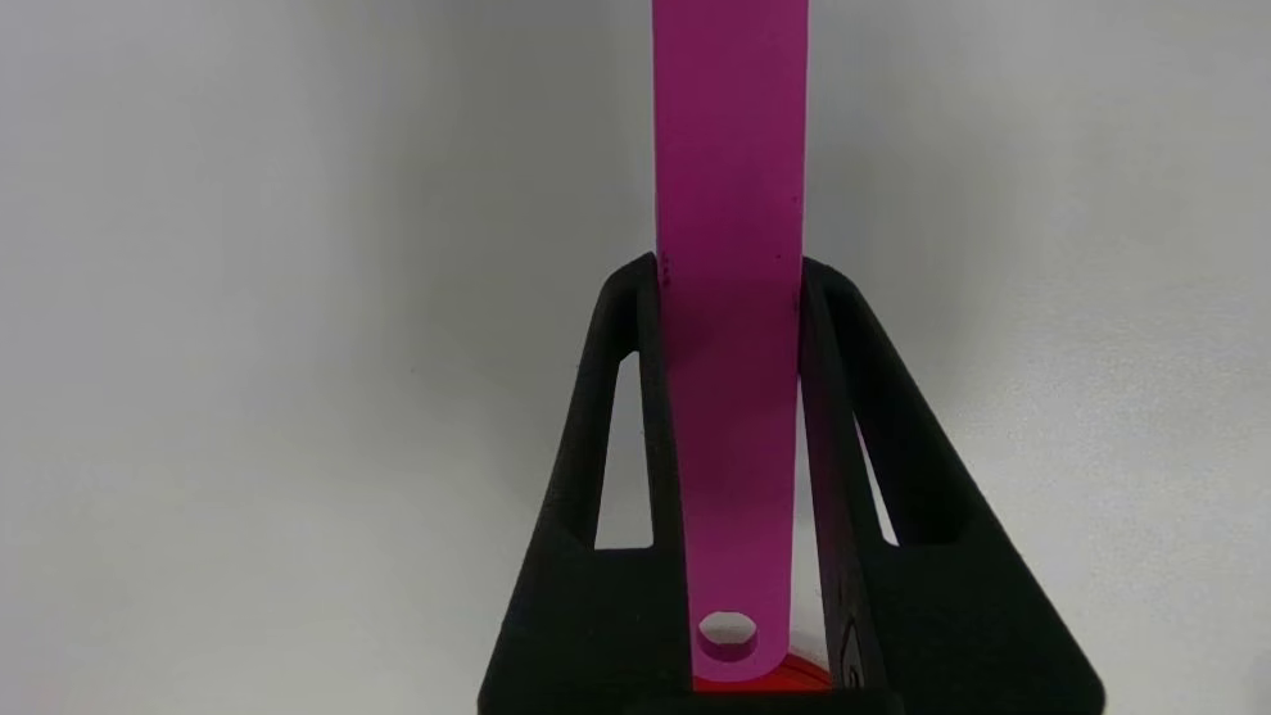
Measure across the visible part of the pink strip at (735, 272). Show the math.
Real size ≈ 1.9 cm
Edges: (661, 272), (800, 272)
Size in the image = 800 - 661 = 139 px
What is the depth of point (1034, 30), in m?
0.138
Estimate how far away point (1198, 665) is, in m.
0.162
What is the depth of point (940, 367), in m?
0.152
